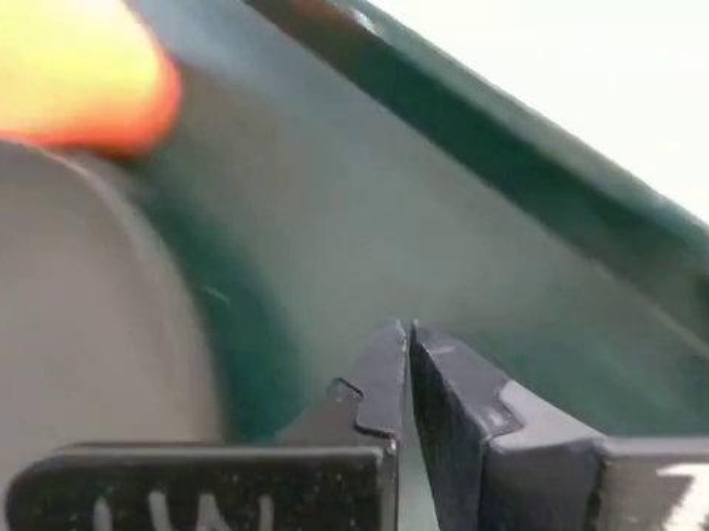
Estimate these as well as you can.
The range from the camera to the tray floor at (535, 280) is 148 millimetres.
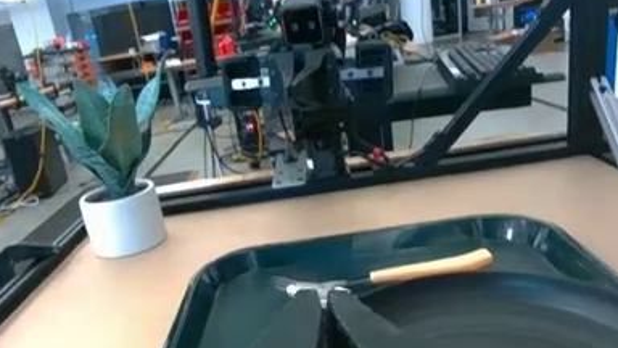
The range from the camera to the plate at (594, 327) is 344 millimetres.
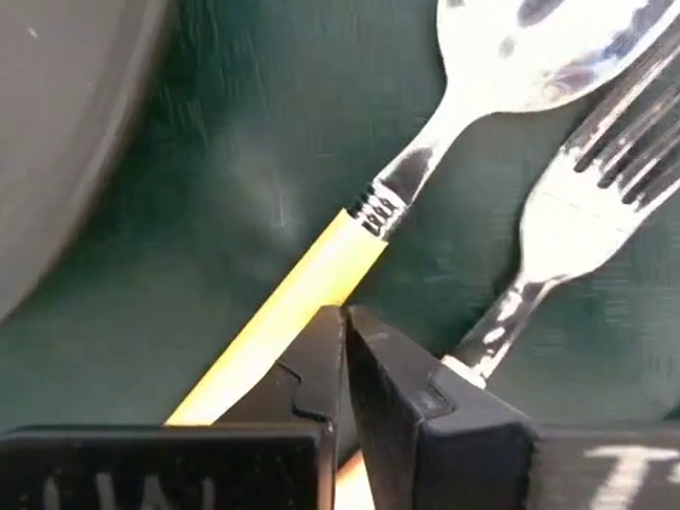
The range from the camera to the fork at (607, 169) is 107 millimetres.
